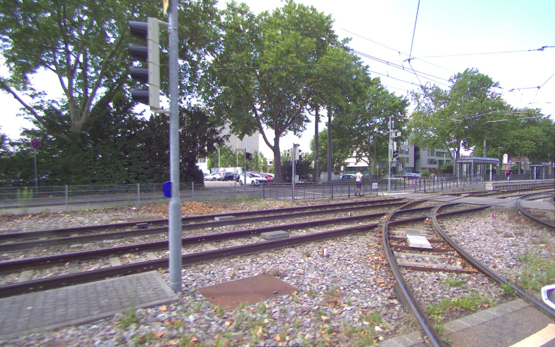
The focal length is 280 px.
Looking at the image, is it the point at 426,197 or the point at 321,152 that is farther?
the point at 321,152

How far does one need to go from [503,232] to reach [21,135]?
82.3 feet

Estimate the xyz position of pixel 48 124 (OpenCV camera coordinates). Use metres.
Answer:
(-14.41, -3.06, 17.74)

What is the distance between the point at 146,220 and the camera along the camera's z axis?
9.20m

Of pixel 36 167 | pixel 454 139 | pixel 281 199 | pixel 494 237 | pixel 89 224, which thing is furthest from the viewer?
pixel 454 139

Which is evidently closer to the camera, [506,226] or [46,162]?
[506,226]

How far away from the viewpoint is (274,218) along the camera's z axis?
971 centimetres

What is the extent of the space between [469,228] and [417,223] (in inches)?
55.5

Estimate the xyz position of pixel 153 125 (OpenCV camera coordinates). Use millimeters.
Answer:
(-9776, -3732, 22041)

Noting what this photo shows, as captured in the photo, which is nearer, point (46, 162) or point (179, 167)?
point (46, 162)

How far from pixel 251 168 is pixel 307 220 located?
65804mm

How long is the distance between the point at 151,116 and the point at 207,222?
1716 centimetres

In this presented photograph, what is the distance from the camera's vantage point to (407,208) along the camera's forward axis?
40.1 ft

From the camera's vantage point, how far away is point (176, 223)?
27.4 ft

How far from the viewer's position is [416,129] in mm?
53754

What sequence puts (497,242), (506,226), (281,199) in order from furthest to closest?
(281,199) > (506,226) > (497,242)

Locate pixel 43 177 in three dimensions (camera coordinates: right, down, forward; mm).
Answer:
(-15803, 125, 19016)

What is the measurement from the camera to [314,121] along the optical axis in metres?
32.2

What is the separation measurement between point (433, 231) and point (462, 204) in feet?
19.8

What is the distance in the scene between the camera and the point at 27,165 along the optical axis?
59.2 feet

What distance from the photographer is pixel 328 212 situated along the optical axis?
36.4 ft

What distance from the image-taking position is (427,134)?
170ft

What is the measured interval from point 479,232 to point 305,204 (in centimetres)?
707
